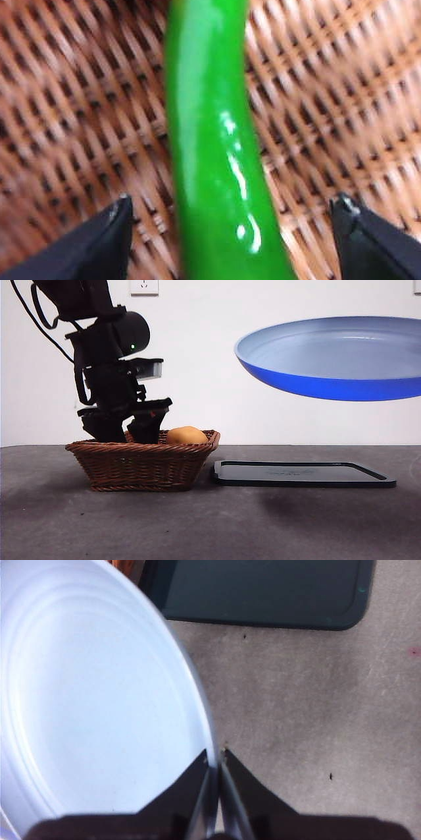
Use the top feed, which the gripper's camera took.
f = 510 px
**Question:** Up or down, in the image from the gripper's camera, to point the fingers at the glossy green pepper @ column 221, row 165? Tell me briefly.
**Answer:** In the picture, up.

**Question:** How far should you strafe to line up with the glossy green pepper @ column 221, row 165? Tell me briefly.
**Answer:** I'd say 0.003 m to the left.

